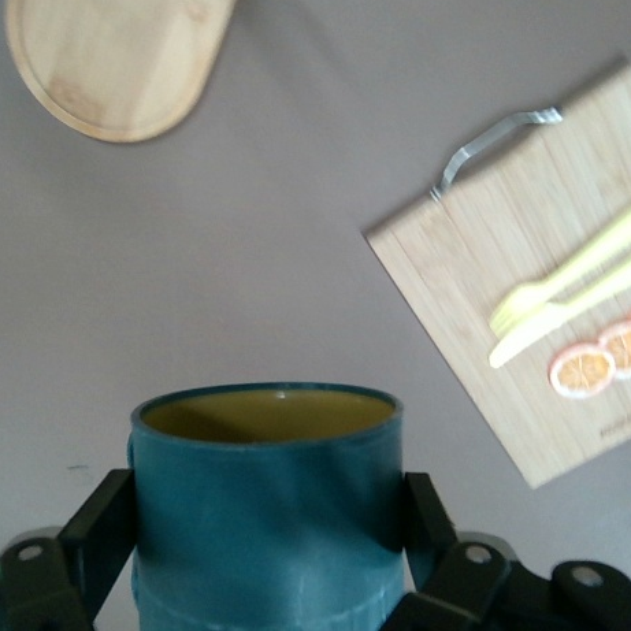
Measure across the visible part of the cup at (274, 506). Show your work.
Real size: about 6.7 cm
Opposite edges: (139, 508), (399, 505)
Size in pixels = sqrt((399 - 139)^2 + (508 - 505)^2) = 260 px
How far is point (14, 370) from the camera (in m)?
0.47
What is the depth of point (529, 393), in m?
0.50
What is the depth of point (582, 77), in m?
0.40
